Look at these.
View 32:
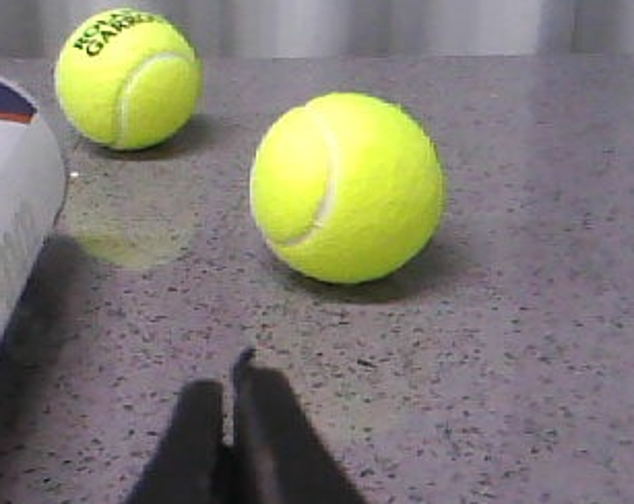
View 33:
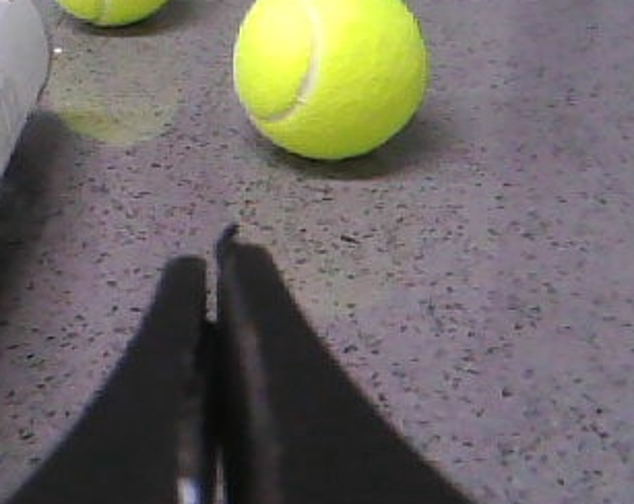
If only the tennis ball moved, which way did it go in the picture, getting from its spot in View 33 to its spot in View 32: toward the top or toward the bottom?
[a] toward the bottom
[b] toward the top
[a]

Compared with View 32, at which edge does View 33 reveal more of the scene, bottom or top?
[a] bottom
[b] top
[a]

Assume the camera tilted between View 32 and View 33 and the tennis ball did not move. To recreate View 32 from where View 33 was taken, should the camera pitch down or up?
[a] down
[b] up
[b]

